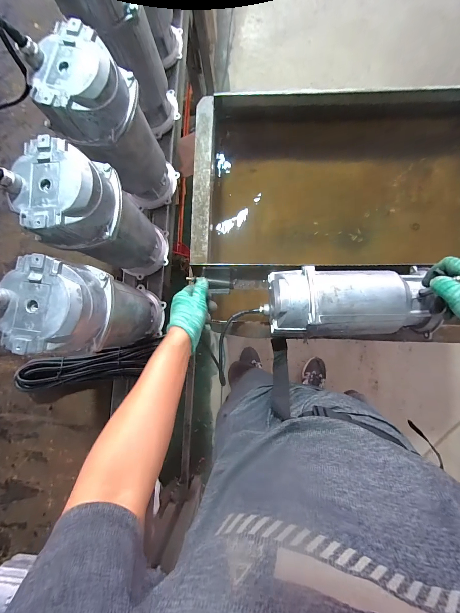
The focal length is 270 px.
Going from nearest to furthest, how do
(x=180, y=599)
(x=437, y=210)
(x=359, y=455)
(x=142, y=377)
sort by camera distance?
(x=180, y=599) < (x=359, y=455) < (x=142, y=377) < (x=437, y=210)

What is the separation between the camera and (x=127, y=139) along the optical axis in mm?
422

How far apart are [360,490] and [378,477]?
0.107 feet

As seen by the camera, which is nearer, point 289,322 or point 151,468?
point 151,468

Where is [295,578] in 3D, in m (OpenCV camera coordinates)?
(0.040, 0.165, 0.162)

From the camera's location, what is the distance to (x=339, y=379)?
136.2cm

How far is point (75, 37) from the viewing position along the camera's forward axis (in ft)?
1.148

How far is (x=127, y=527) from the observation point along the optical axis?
11.07 inches

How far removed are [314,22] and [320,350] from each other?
195.9 centimetres

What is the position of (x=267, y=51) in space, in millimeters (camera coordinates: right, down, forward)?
(218, -1483, 1559)

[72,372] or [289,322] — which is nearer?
[289,322]

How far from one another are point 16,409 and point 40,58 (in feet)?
2.226

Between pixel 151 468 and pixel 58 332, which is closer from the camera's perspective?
pixel 58 332

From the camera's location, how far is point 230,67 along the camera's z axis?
1557 millimetres

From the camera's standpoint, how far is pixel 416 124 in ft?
2.315

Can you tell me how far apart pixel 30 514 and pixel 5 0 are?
1.339 metres

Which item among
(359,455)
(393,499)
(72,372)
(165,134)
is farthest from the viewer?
(165,134)

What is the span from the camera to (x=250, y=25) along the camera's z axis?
1.579 m

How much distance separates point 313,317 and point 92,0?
1.911 ft

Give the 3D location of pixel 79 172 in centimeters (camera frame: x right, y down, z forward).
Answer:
(-19.0, -16.9, 33.6)

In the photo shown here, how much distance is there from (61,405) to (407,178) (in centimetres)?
109.5

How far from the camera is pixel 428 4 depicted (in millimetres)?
1605

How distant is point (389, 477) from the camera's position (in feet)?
0.887
